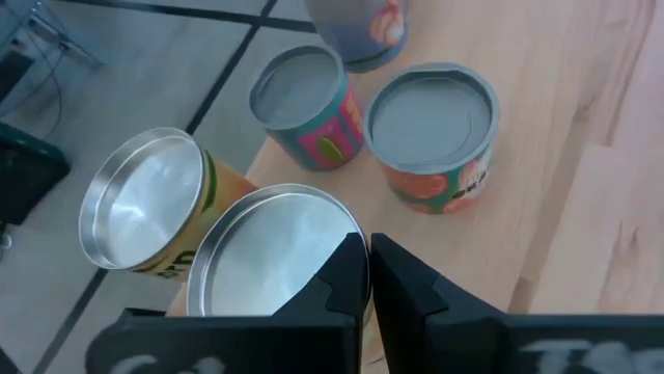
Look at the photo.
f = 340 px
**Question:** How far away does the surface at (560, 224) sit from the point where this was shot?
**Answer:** Roughly 30.3 centimetres

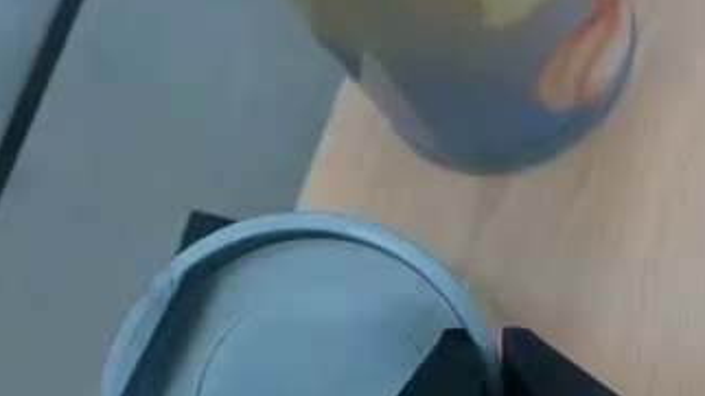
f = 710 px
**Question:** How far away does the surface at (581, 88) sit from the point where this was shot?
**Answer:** Roughly 13.7 centimetres

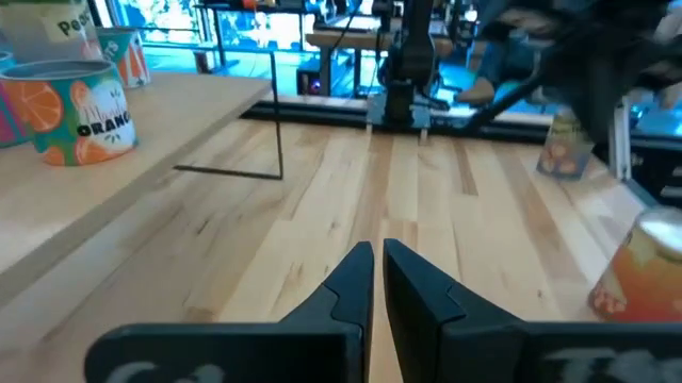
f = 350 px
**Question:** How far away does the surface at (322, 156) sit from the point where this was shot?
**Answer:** Roughly 58.8 centimetres

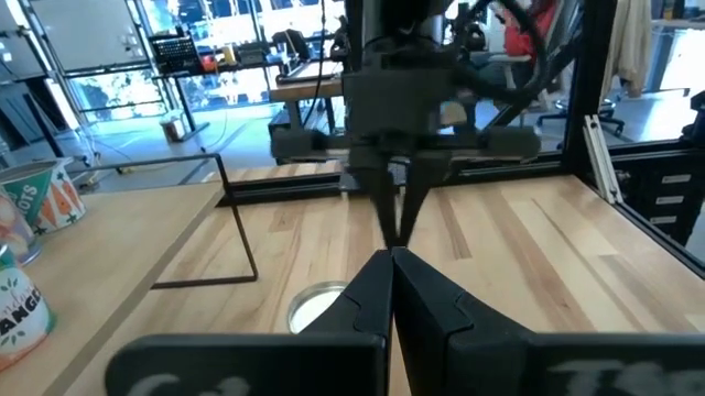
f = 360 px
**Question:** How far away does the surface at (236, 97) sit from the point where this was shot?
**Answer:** Roughly 389.1 centimetres

